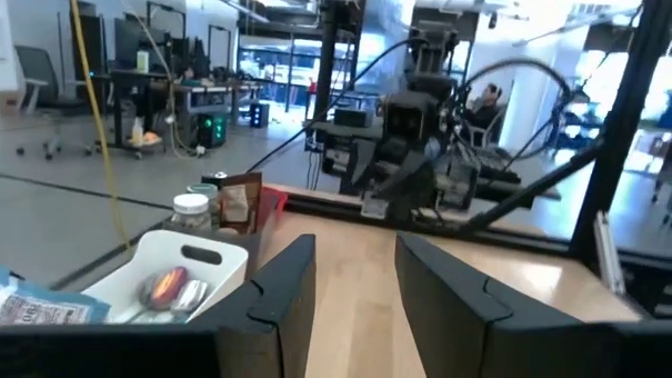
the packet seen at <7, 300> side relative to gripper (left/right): left
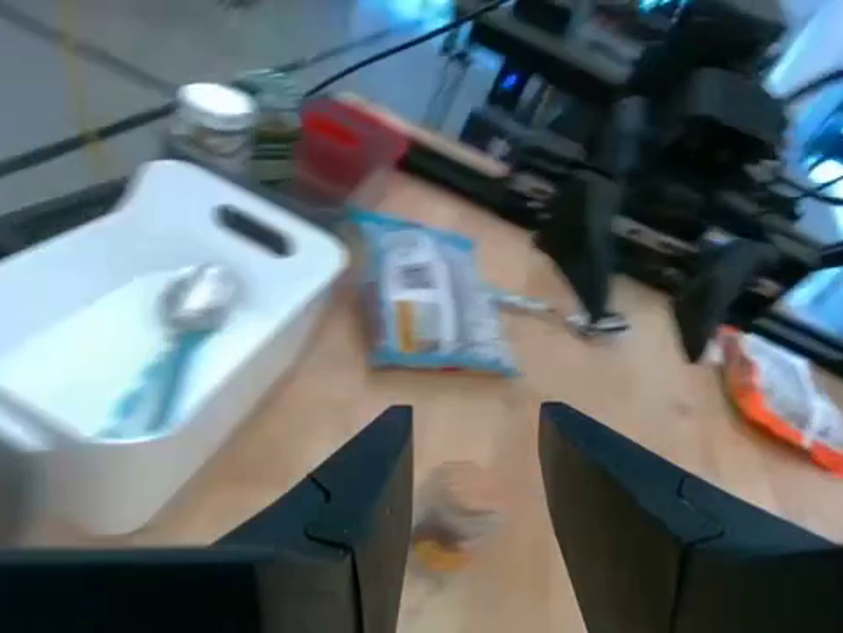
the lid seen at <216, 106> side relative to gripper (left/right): left
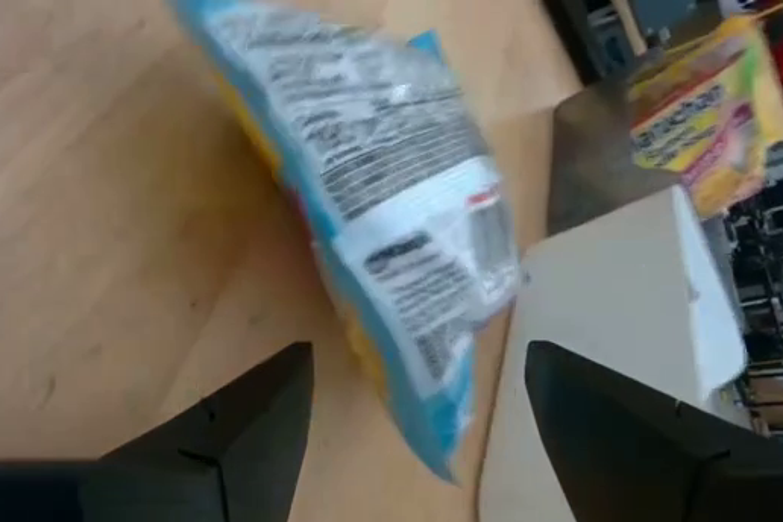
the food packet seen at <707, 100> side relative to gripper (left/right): right
